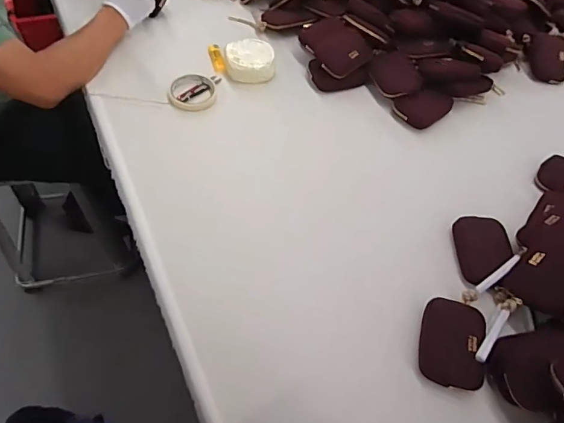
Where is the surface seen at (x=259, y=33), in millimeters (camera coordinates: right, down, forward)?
(-52, -401, 959)

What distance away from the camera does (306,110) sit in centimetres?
84.0

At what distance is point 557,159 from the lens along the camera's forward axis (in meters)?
0.79

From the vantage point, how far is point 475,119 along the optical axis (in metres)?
0.86

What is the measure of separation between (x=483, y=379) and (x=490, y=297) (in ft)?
0.44

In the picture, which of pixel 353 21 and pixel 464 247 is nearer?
pixel 464 247

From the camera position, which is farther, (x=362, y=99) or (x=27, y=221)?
(x=27, y=221)

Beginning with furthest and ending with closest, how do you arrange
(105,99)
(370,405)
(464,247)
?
(105,99), (464,247), (370,405)

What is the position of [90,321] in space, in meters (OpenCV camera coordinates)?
(-0.628, 0.361, 1.390)

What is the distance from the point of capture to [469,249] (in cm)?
64.9

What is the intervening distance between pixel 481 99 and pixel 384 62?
225 millimetres

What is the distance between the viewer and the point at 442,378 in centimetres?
54.5

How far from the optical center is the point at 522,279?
64.9cm

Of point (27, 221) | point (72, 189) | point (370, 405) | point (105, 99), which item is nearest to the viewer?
point (370, 405)

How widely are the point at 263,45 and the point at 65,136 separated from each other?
48.5 centimetres

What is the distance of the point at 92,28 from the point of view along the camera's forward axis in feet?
2.72

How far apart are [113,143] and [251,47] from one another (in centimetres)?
34.0

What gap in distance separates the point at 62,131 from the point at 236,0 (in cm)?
50.7

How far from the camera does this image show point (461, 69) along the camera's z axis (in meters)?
0.85

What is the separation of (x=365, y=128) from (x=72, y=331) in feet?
3.77

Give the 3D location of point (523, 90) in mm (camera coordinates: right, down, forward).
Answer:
(535, -267, 940)

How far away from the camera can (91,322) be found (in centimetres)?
138.9
